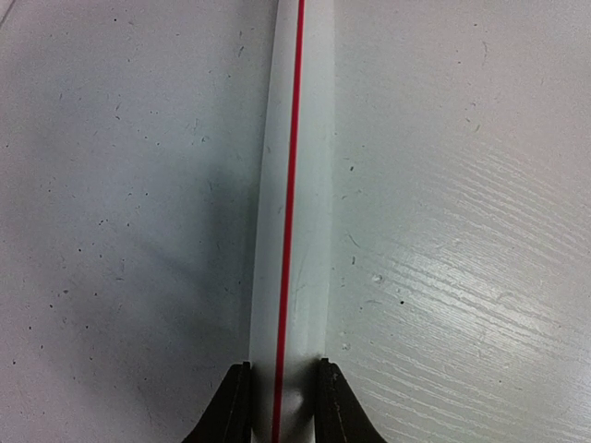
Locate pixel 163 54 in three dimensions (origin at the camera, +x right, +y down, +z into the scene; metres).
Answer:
(-0.067, -0.087, 0.146)

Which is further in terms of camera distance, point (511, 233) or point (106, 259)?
point (106, 259)

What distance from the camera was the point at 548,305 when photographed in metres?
0.092

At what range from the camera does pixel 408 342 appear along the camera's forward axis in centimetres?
10.2

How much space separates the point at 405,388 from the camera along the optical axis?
99 mm

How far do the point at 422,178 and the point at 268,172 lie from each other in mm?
58

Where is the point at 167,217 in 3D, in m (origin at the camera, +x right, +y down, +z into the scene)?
(-0.052, 0.001, 0.129)

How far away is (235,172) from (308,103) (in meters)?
0.040

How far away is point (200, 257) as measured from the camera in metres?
0.123

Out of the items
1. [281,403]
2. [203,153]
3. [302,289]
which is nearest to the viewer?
[281,403]

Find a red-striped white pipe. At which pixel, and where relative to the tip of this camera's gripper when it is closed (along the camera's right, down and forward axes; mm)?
(294, 185), offset (2, -62, 13)

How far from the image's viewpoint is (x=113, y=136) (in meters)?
0.143

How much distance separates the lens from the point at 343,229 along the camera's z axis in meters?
0.114

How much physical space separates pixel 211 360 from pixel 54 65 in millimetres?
229

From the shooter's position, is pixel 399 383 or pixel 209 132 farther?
pixel 209 132

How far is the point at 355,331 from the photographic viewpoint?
0.107 metres

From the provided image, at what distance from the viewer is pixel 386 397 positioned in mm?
100

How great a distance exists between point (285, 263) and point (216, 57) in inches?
4.16
